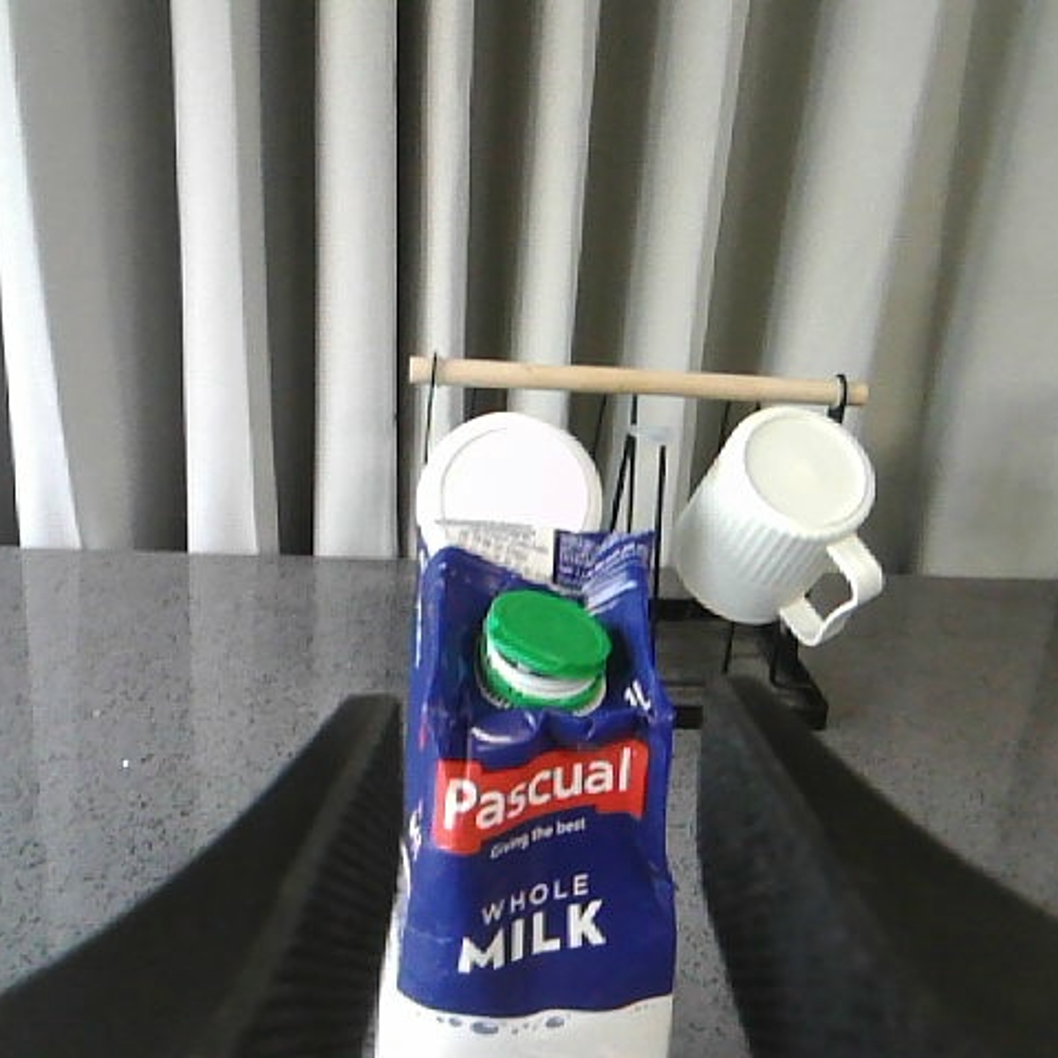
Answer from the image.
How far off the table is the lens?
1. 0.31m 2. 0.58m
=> 1
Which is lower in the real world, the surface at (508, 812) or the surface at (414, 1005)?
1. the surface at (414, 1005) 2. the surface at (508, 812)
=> 1
